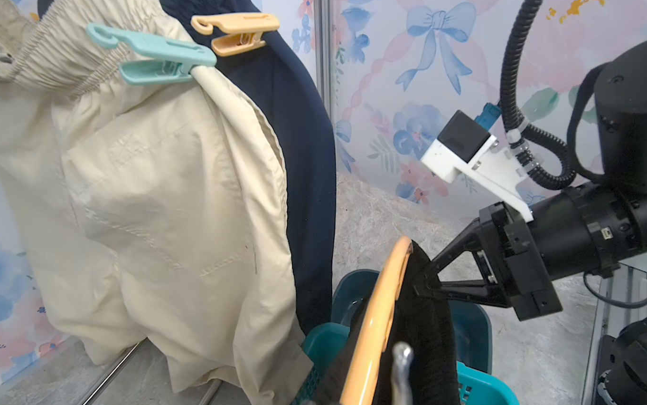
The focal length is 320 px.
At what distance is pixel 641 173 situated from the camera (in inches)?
7.06

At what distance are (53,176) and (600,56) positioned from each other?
78.0 cm

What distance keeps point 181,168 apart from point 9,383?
528 millimetres

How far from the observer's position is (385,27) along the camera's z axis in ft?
2.45

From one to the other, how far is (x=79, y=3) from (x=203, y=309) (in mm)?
266

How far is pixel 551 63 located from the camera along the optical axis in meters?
0.58

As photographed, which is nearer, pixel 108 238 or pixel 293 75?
pixel 293 75

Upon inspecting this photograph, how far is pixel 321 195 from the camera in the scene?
12.49 inches

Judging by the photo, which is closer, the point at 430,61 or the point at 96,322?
the point at 96,322

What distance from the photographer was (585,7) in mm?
528

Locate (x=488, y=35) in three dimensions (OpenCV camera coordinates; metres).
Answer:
(0.313, -0.291, 0.627)

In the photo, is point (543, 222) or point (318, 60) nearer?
point (543, 222)

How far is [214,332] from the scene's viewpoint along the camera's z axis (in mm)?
368

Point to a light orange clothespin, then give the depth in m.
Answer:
(240, 33), 0.253 m

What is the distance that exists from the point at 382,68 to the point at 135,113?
0.66 metres

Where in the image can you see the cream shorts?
[156, 220]

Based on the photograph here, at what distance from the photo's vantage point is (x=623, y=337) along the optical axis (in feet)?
1.34

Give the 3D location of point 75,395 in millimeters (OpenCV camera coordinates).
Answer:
(-376, 274, 466)

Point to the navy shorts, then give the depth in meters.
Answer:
[304, 141], 0.293 meters

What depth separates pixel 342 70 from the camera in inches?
33.96

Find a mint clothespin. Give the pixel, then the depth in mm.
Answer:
(156, 57), 190 mm
